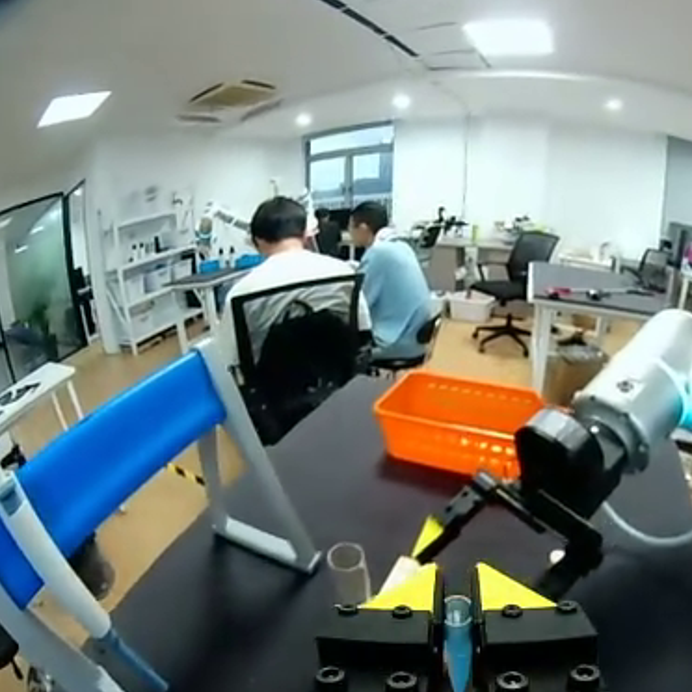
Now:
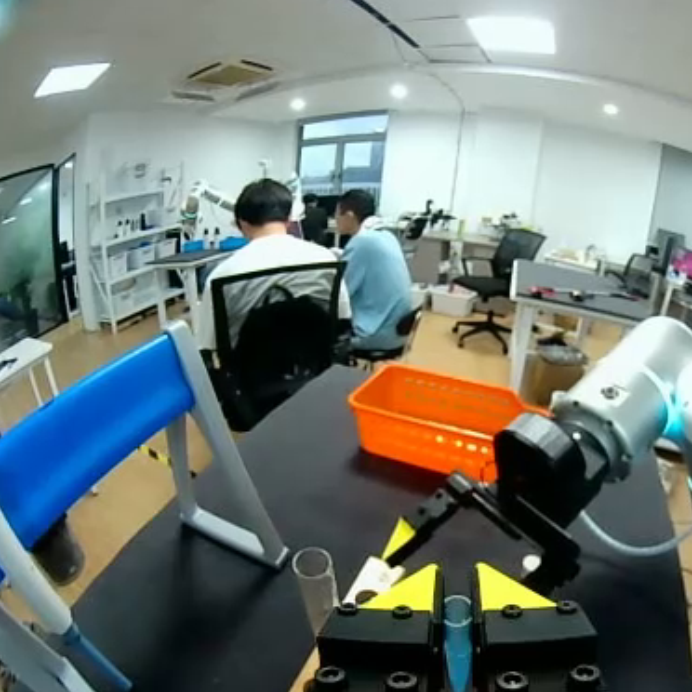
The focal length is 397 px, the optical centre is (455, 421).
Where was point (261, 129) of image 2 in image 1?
[269, 147]
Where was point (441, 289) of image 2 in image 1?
[459, 295]
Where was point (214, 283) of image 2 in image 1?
[234, 301]
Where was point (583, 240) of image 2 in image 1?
[596, 239]
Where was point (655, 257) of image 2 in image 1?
[669, 251]
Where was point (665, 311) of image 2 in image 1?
[682, 304]
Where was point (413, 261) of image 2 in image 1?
[429, 269]
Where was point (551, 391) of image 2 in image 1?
[573, 391]
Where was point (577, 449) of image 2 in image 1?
[595, 441]
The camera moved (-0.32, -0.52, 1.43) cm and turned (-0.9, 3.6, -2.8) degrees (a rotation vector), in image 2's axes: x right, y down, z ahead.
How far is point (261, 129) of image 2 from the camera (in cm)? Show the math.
Same point in image 1: (269, 147)
Lens distortion: too large to triangulate
Estimated depth ~ 403.4 cm
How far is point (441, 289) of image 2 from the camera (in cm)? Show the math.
Same point in image 1: (459, 295)
Lens distortion: small
With the camera's turn undone = (459, 295) rotated by (0.9, -3.6, 2.8) degrees = (440, 288)
Disparity in x = 440 - 441 = -1 px, too small to triangulate
Estimated depth ~ 371.1 cm
